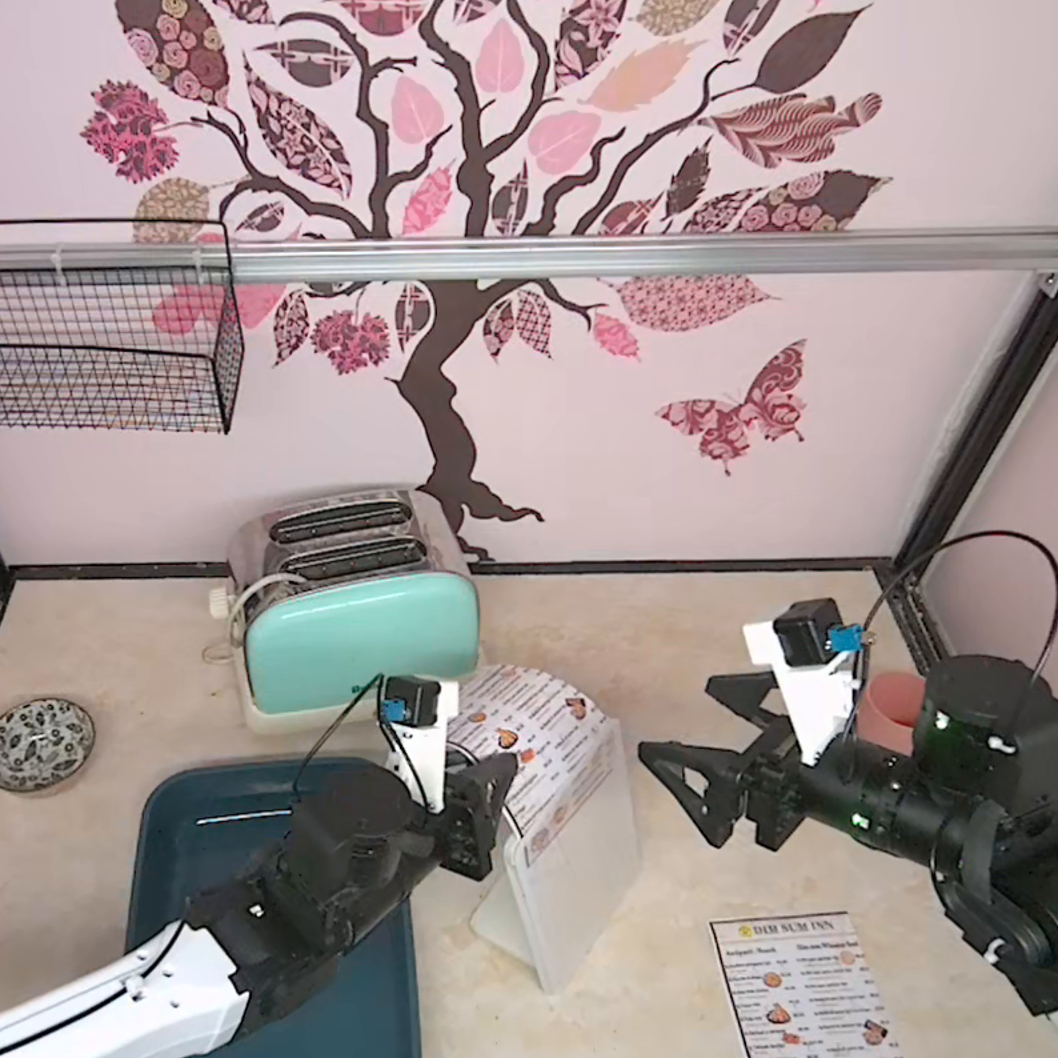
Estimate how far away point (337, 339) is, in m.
1.04
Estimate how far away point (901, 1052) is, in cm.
85.6
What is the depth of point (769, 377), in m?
1.10
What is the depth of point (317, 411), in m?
1.10
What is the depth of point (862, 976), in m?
0.90
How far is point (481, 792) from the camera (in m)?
0.69
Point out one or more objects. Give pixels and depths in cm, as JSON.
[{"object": "aluminium rail back horizontal", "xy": [180, 245], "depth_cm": 94.1}]
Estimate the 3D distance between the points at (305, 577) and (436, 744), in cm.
37.8
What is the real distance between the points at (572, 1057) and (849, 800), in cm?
41.8
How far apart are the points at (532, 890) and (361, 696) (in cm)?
32.1
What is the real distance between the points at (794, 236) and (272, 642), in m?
0.66
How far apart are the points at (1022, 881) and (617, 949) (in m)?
0.48
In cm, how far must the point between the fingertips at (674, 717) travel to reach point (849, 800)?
13.2
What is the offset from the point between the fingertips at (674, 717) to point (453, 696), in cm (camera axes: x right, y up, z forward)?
-15.1, 1.4, 1.0
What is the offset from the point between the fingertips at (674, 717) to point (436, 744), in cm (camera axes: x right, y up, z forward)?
-16.3, -1.9, 0.4
